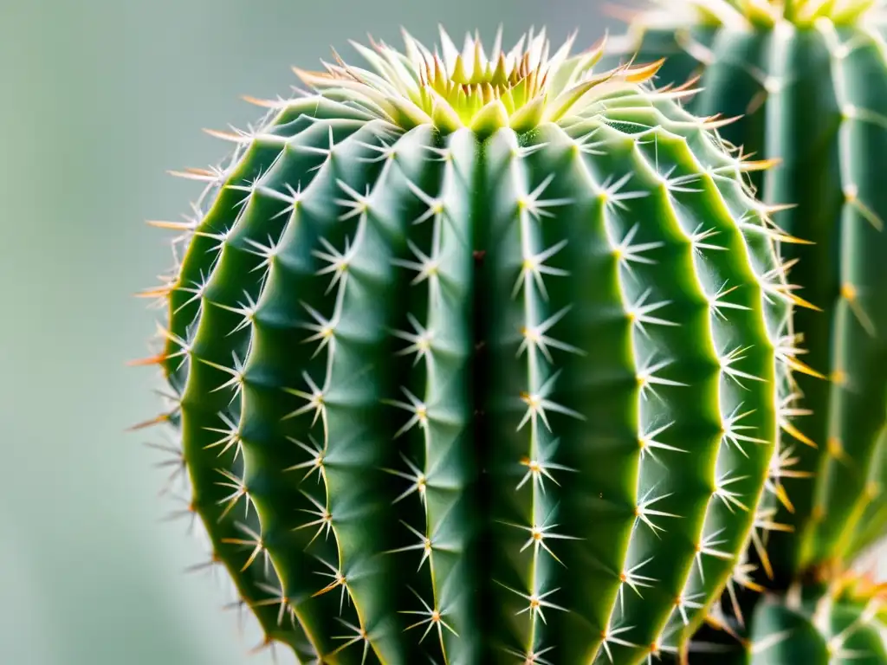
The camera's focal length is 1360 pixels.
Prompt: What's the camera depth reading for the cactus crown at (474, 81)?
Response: 21.6 cm

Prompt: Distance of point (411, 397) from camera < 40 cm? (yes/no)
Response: Yes

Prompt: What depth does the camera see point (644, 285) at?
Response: 19.9 cm

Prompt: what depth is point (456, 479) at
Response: 19.9 cm

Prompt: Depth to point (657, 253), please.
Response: 19.9 cm

